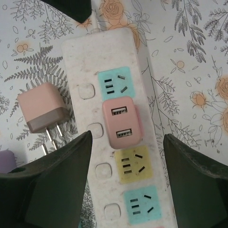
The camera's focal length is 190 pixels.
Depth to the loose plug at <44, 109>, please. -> 20.4cm.
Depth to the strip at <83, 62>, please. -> 19.9cm.
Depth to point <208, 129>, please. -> 21.5cm.
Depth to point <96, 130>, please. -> 19.3cm.
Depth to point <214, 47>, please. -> 22.0cm.
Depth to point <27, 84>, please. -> 23.4cm.
